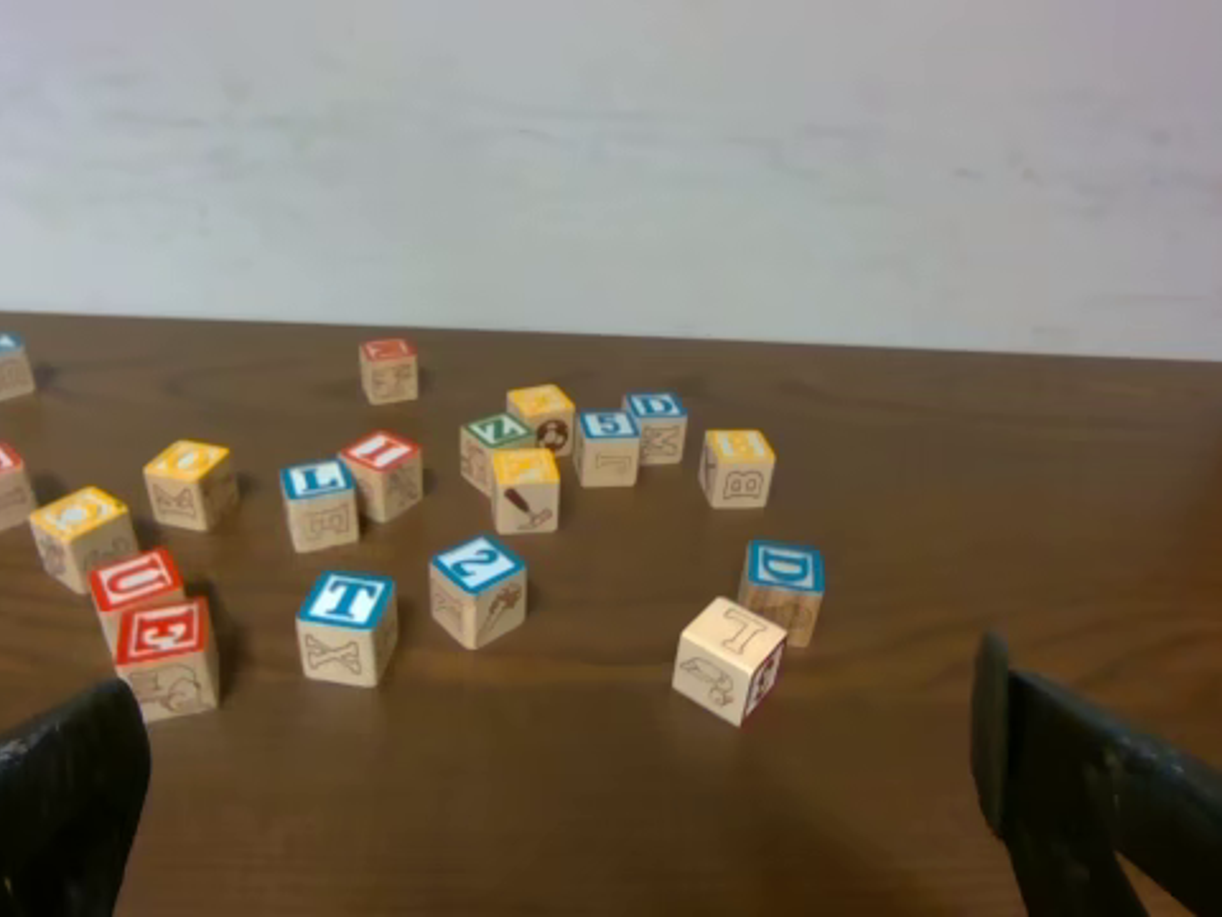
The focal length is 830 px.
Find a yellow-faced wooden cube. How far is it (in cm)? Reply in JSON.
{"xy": [82, 526], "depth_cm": 34.5}
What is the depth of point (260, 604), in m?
0.36
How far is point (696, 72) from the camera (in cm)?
53.7
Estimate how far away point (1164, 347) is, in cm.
64.2
